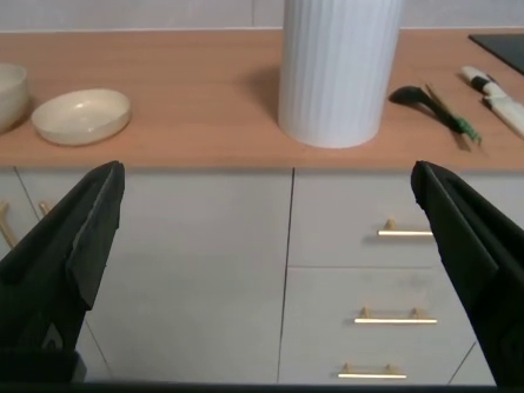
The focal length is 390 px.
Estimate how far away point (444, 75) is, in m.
0.665
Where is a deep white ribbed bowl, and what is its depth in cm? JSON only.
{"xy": [342, 26], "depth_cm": 39.5}
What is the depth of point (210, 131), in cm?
52.0
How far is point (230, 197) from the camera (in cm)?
52.9
